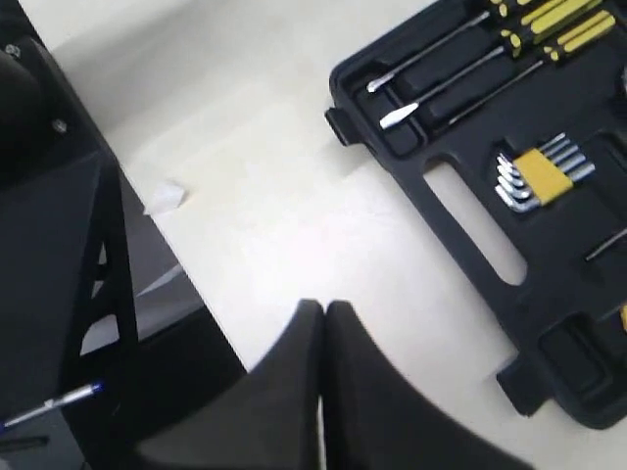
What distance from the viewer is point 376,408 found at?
71 mm

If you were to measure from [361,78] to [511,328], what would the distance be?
185 millimetres

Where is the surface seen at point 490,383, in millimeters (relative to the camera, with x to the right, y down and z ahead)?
(110, 103, 300)

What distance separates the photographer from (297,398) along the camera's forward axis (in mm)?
73

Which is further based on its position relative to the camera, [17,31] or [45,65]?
[17,31]

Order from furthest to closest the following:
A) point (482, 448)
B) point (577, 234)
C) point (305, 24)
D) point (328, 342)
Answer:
point (305, 24) > point (577, 234) > point (328, 342) > point (482, 448)

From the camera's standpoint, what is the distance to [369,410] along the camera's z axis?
0.070 meters

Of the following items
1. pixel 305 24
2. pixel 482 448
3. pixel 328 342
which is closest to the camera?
pixel 482 448

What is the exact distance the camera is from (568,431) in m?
0.291

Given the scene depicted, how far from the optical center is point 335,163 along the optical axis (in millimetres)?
337

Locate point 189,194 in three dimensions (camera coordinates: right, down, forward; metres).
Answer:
(-0.088, -0.015, 0.344)

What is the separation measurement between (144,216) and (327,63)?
0.576ft

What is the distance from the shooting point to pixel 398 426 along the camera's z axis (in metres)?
0.065

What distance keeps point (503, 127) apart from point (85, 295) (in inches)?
11.79

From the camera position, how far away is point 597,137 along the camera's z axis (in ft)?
1.028

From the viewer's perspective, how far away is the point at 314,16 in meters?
0.368

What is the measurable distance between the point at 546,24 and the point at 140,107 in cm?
29.0

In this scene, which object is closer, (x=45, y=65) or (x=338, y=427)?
(x=338, y=427)

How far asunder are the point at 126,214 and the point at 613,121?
0.336 metres

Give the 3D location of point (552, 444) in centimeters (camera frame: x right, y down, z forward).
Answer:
(14.3, 13.6, 29.1)

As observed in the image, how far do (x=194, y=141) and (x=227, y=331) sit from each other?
0.455 ft

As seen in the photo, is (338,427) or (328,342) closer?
(338,427)

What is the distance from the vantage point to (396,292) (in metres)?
0.315
